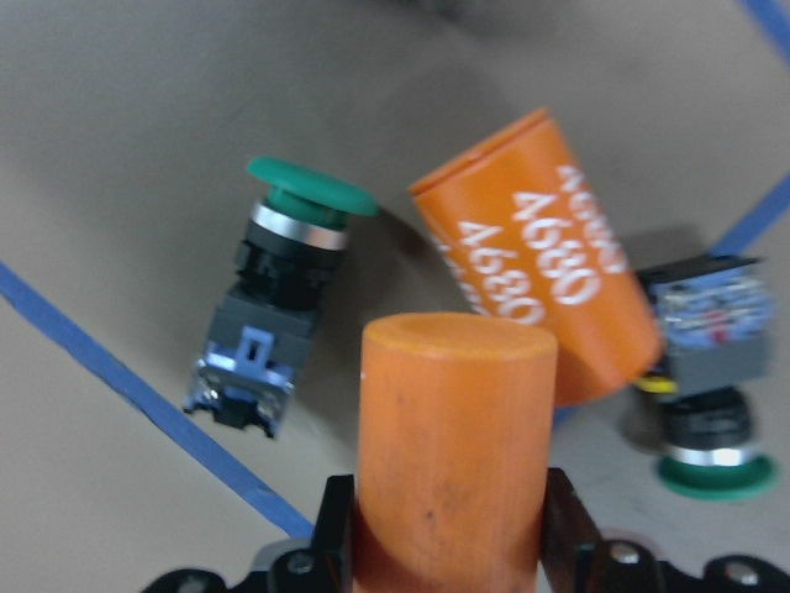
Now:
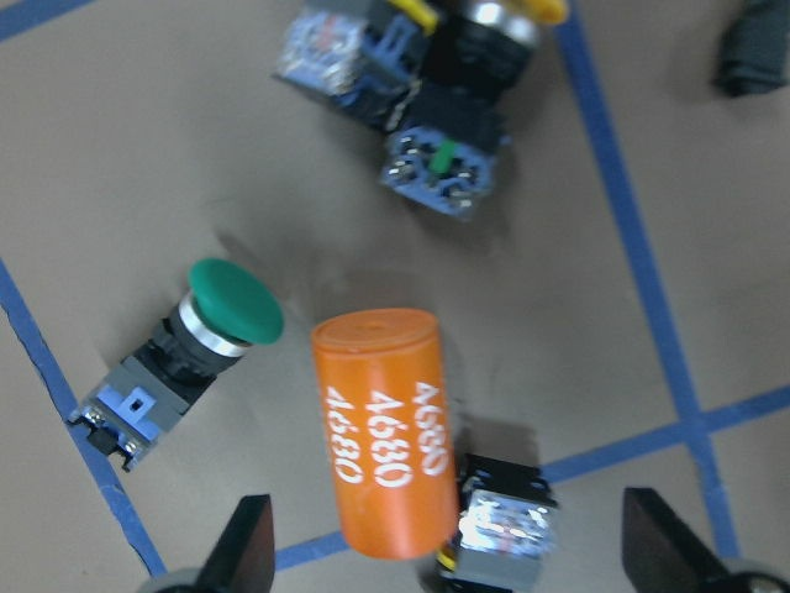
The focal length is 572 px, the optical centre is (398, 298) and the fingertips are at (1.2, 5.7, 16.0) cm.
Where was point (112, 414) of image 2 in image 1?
[231, 375]
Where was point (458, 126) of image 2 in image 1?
out of view
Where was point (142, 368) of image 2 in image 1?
[243, 304]
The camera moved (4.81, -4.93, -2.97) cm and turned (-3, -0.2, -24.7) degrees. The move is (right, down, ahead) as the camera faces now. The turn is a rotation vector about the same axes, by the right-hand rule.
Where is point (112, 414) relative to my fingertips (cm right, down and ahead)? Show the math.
In image 1: (231, 375)
Lens distortion: small
With the camera's turn undone = (231, 375) rotated by (3, 0.2, 24.7) degrees = (223, 270)
Parallax in y = 270 - 414 = -144 px
Pixels from centre = 270 - 298 = -28 px
Depth = (focal length * move down - pixels from centre * move ahead) / parallax = (572 * (-4.93) - (-28) * (-2.97)) / (-144) = (-2819.96 - 83.16) / (-144) = -2903.12 / (-144) = 20.2 cm
Right of the camera = (x - centre x) * depth / focal length = (112 - 398) * 20.2 / 572 = -10.1 cm
Down from the camera = (y - centre y) * depth / focal length = (414 - 298) * 20.2 / 572 = 4.1 cm
Offset = (right, down, depth) - fingertips = (-10.1, 4.1, 20.2) - (1.2, 5.7, 16.0) = (-11.3, -1.6, 4.2) cm
Between the fingers? no
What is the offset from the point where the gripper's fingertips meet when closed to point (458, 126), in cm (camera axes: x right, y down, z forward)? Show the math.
In image 1: out of view, so can't triangulate
Depth by eye ~ 18.3 cm
Right of the camera = (x - centre x) * depth / focal length = (458 - 398) * 18.3 / 572 = 1.9 cm
Down from the camera = (y - centre y) * depth / focal length = (126 - 298) * 18.3 / 572 = -5.5 cm
Offset = (right, down, depth) - fingertips = (1.9, -5.5, 18.3) - (1.2, 5.7, 16.0) = (0.7, -11.2, 2.3) cm
Between the fingers? no
